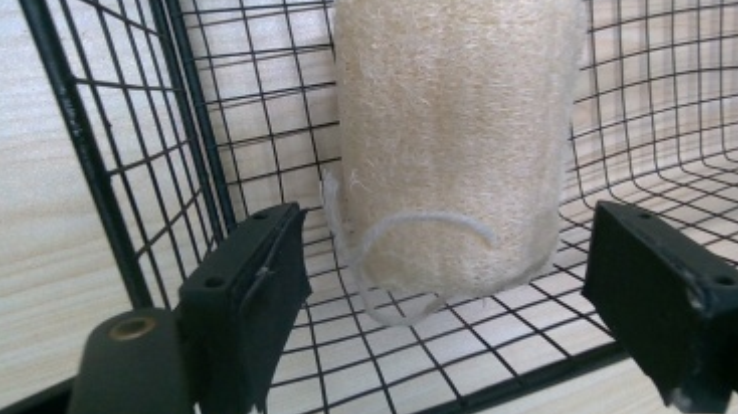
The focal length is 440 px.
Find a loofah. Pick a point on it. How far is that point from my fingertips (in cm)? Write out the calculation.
Where the fingertips would meet: pixel (441, 232), depth ~ 11.4 cm
Loofah: pixel (451, 133), depth ~ 8.3 cm
Ahead = object depth - fingertip depth = 8.3 - 11.4 = -3.1 cm
Right of the fingertips ~ -0.1 cm
Down from the fingertips ~ -2.1 cm
Total distance = sqrt(ahead**2 + right**2 + down**2) = sqrt((-3.1)**2 + (-0.1)**2 + (-2.1)**2) = 3.7 cm
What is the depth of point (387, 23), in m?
0.093
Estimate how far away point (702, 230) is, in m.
0.209
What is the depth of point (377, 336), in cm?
17.1
